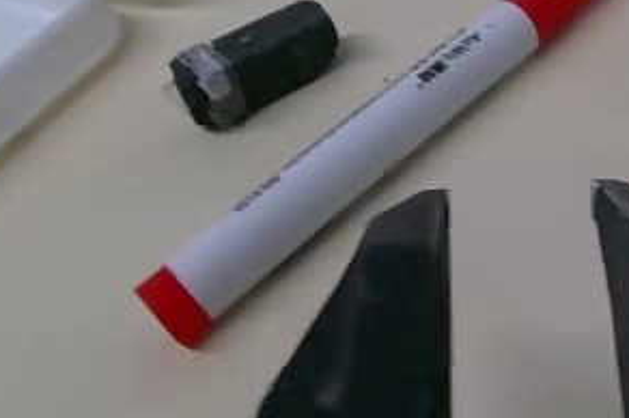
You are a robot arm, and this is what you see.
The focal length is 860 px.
The true width of the small black cap is 19 millimetres.
Relative to the camera, the small black cap sits at a depth of 198 millimetres.
